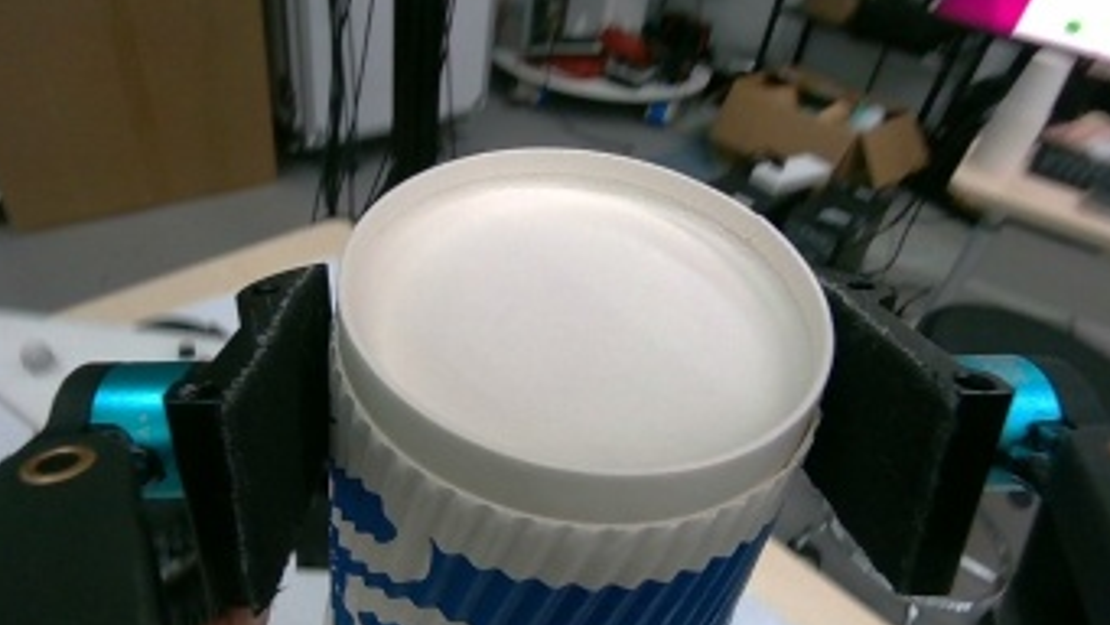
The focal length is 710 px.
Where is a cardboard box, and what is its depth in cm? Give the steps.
Location: (789, 115)
Endpoints: (728, 103), (924, 151)
Apparent span = √((924 - 728)² + (151 - 103)²) = 202 px
Real span ≈ 69.9 cm
Distance from the camera = focal length × real span / apparent span = 710 × 69.9 / 202 = 245.7 cm
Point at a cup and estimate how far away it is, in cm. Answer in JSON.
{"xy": [581, 356], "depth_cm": 8.5}
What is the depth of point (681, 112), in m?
3.105
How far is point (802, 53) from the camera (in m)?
3.154
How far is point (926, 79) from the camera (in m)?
2.698
